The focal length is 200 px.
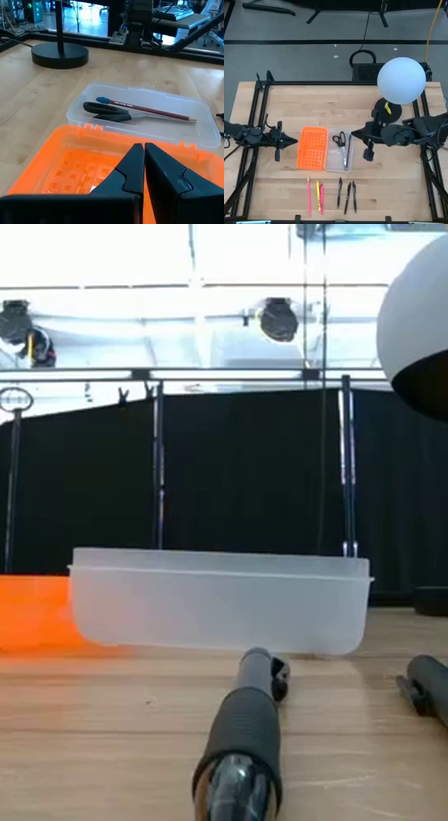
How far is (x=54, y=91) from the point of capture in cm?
41.6

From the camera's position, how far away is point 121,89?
0.376 meters

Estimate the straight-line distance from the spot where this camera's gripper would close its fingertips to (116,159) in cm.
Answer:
15.8

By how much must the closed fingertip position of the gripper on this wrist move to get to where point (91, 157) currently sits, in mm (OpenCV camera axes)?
(-43, 39, 152)

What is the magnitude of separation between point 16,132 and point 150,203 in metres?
0.214

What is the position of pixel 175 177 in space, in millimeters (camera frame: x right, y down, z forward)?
(22, 22, 67)

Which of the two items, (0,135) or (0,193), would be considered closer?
(0,193)

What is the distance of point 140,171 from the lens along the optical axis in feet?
0.237

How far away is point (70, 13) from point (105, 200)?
3773 millimetres

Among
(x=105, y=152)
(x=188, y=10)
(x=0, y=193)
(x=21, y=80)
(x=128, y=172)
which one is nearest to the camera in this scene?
(x=128, y=172)

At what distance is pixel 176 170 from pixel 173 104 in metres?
0.306

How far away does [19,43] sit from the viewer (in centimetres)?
65.7

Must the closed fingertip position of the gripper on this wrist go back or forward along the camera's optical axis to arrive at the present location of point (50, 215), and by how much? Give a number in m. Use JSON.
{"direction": "back", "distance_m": 0.071}

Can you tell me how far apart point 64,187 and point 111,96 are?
203 mm

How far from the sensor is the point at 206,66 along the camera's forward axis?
0.632 m

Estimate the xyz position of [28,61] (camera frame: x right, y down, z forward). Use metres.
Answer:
(-0.218, -0.133, 0.540)

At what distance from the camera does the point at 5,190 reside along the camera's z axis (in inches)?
8.75

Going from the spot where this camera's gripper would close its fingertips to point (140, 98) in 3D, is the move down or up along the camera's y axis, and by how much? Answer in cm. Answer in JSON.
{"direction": "up", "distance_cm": 4.5}

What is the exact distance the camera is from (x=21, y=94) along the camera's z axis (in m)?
0.396

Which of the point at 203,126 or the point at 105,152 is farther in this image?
the point at 203,126

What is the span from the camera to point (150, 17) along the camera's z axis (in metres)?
0.632

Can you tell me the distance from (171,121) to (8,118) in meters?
0.271

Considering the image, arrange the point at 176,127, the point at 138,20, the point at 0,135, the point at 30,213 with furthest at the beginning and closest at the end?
the point at 138,20, the point at 176,127, the point at 0,135, the point at 30,213

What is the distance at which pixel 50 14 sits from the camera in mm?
4446

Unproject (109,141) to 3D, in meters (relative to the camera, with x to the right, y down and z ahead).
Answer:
(-0.003, 0.038, 0.260)

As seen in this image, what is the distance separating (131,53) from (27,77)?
13.96 inches

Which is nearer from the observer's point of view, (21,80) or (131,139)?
(131,139)
